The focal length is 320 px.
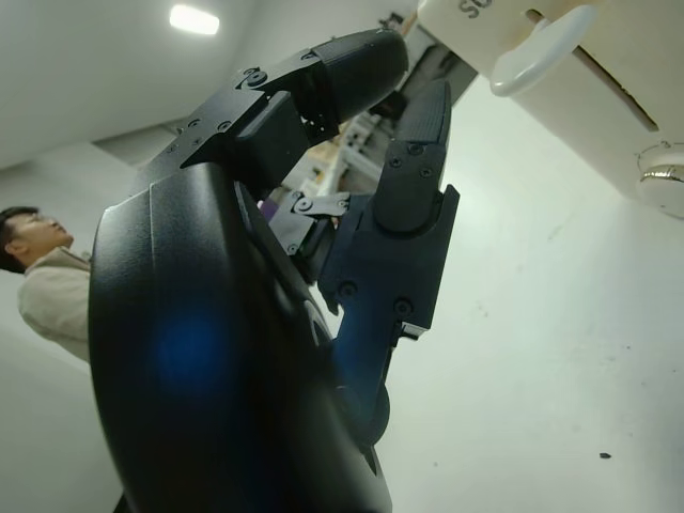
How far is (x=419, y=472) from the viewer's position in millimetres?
249

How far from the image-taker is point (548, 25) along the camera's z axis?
0.116 meters

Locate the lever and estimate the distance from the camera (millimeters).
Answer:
(534, 48), 115 millimeters

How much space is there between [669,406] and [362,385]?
173 mm

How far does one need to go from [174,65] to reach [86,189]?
1490mm

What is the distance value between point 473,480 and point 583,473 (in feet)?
0.232

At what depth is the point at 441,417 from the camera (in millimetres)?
254

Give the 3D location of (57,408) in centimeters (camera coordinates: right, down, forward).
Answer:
(-181.5, 105.6, 204.1)

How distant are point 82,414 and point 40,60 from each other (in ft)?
8.409

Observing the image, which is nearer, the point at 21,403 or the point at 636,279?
the point at 636,279

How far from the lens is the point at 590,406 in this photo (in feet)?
0.565

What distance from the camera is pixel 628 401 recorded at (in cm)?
15.9

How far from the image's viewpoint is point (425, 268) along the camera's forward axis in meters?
0.080

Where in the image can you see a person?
(43, 278)

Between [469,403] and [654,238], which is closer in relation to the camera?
[654,238]

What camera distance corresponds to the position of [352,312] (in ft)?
0.259

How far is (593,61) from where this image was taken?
12.5 cm

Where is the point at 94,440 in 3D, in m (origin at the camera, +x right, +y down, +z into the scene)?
(-1.584, 1.277, 2.067)

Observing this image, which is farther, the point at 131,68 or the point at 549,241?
the point at 131,68
